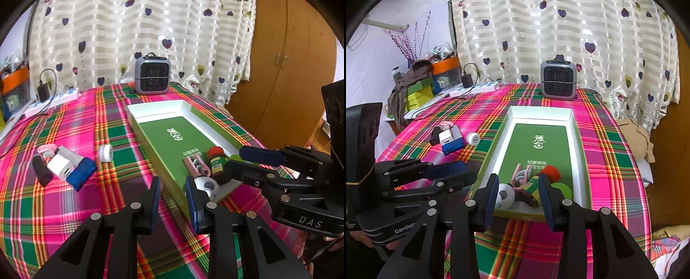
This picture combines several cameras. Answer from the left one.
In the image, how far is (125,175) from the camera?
0.179m

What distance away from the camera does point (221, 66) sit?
770 mm

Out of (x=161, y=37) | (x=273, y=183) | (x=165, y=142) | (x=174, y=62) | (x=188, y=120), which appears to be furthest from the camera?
(x=174, y=62)

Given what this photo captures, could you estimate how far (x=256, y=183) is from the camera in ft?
0.293

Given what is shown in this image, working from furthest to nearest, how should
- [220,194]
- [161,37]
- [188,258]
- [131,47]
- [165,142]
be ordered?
[161,37], [131,47], [165,142], [220,194], [188,258]

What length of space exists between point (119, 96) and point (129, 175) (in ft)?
1.038

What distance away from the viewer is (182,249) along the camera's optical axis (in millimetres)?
113

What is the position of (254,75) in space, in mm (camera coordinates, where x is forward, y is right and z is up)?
(742, 612, 522)

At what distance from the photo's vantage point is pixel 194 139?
0.260 metres

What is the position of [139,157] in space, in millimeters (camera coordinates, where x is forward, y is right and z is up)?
(210, -52, -19)

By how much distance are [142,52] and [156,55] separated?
9.6cm

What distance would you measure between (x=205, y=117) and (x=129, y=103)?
219mm

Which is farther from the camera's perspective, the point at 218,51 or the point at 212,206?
the point at 218,51

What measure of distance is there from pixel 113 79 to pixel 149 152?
0.620 metres

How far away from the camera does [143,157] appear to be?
0.690ft

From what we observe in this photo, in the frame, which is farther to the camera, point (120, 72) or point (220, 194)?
point (120, 72)

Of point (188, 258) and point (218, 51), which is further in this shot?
point (218, 51)

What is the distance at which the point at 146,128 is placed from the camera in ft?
0.875

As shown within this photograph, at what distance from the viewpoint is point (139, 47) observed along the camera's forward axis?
0.529 metres

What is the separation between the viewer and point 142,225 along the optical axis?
0.066m

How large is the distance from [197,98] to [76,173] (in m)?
0.438

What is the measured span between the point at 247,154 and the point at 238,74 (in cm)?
95.6

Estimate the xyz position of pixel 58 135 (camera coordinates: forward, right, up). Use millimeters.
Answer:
(217, -255, 24)
